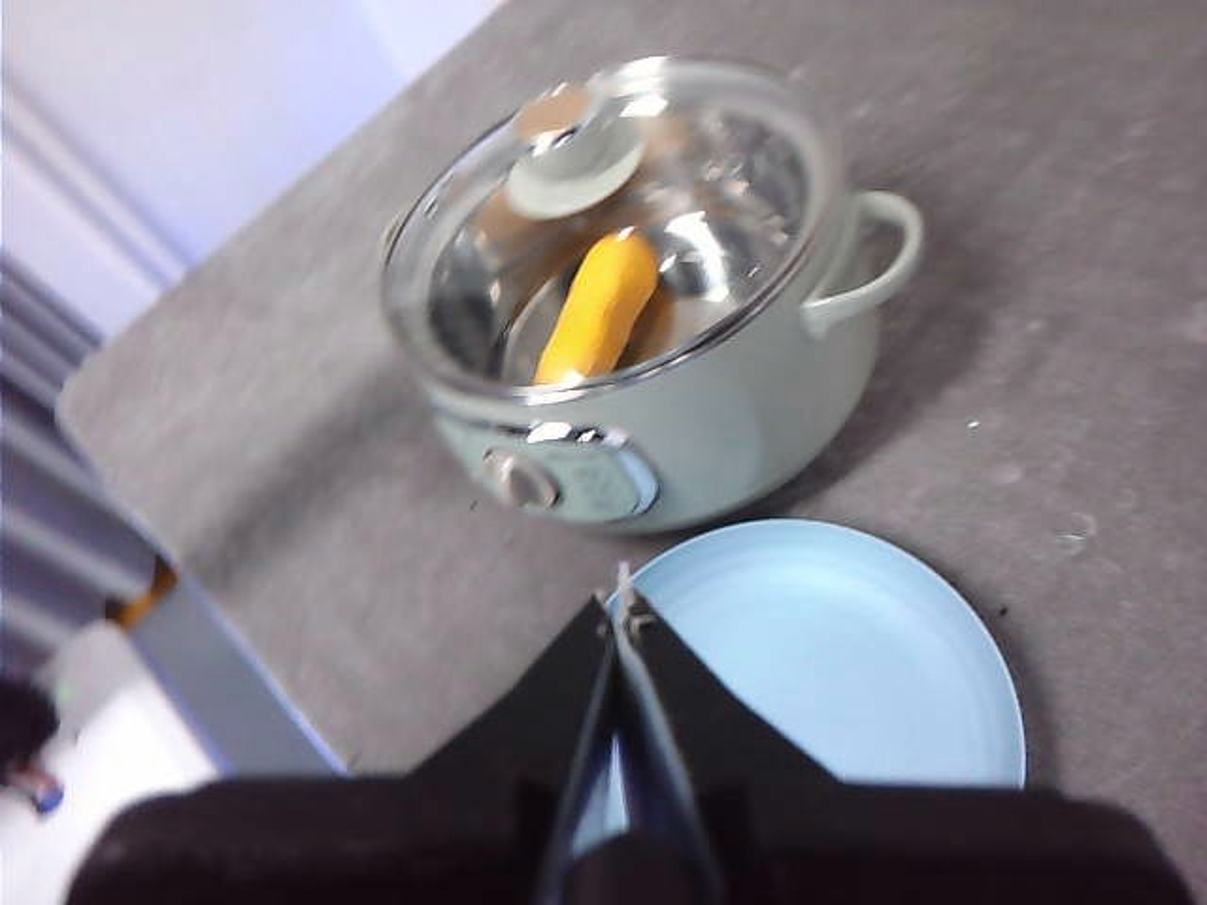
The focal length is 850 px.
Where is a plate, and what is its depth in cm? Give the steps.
Pixel: (836, 636)
Opposite edges: (708, 534), (1020, 781)
Span in pixels = sqrt((1020 - 708)^2 + (781 - 534)^2) = 398 px
Physical span ≈ 16.7 cm
Depth = focal length * physical span / span in pixels = 850 * 16.7 / 398 = 35.7 cm
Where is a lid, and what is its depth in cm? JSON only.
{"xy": [702, 155], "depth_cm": 47.9}
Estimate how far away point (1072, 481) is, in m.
0.401
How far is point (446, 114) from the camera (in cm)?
83.1
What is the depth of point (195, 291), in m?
0.789
